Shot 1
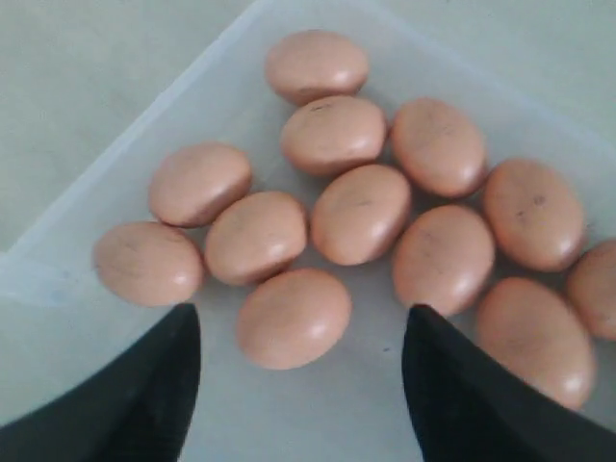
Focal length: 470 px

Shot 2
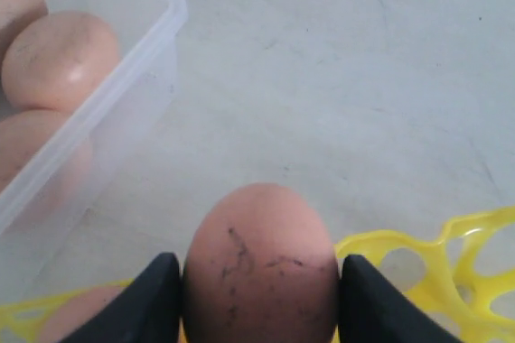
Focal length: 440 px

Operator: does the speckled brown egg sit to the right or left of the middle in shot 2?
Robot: Left.
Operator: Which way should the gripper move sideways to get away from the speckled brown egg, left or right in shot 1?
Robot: Right.
